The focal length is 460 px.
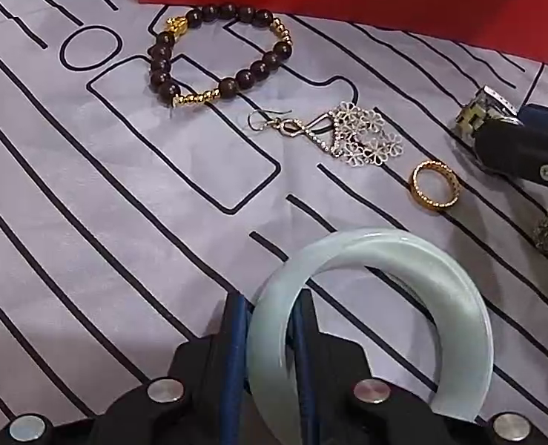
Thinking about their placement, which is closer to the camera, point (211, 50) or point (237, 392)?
point (237, 392)

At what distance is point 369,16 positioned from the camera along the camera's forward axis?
0.634 feet

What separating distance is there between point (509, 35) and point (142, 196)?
0.636 feet

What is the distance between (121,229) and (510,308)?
0.138 meters

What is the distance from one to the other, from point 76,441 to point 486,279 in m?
0.140

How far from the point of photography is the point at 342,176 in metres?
0.161

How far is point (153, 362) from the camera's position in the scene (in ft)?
0.402

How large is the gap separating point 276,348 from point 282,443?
0.091ft

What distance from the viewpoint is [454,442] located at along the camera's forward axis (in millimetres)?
72

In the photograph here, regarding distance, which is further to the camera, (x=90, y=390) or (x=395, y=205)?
(x=395, y=205)

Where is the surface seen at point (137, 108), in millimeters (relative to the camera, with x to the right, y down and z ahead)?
(-50, -41, 157)

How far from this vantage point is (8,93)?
14.9 centimetres

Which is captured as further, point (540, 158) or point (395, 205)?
point (395, 205)

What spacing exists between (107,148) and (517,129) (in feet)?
0.475

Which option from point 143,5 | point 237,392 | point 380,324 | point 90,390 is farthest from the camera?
point 143,5

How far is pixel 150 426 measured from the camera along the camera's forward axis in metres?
0.071

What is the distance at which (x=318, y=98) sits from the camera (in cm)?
17.4

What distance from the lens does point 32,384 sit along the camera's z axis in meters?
0.112

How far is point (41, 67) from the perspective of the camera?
0.156m

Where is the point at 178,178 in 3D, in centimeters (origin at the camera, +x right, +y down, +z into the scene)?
(-3.2, -1.4, 14.9)

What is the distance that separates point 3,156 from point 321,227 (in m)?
0.113

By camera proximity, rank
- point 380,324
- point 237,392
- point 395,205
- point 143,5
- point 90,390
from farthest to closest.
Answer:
point 143,5 → point 395,205 → point 380,324 → point 90,390 → point 237,392

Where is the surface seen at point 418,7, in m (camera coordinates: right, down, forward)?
(0.068, -0.098, 0.187)
